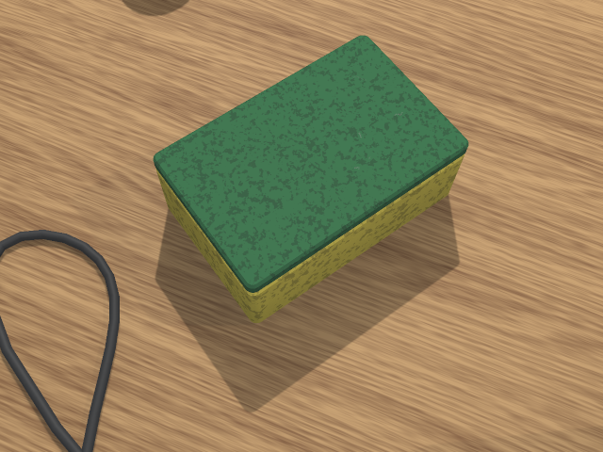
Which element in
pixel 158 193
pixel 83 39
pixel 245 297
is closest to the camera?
pixel 245 297

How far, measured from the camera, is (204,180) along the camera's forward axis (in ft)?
0.889

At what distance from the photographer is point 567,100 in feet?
1.112

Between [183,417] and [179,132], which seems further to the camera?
[179,132]

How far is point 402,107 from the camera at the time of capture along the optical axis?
287 millimetres

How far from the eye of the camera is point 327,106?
0.286 meters

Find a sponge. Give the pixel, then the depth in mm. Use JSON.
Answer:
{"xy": [309, 174], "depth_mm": 273}

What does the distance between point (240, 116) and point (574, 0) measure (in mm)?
190

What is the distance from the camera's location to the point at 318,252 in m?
0.268

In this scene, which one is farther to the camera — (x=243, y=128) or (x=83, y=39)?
(x=83, y=39)

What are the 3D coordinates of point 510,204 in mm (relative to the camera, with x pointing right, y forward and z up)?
(89, 315, 9)

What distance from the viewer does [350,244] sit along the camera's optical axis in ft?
0.925

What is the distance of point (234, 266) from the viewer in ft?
0.843

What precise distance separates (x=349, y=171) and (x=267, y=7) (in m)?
0.126

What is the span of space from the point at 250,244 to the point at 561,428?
5.27 inches

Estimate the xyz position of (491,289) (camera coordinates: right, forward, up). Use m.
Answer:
(0.076, 0.298, -0.026)

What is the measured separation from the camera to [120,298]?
294 millimetres

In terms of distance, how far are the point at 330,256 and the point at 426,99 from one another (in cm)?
7.2
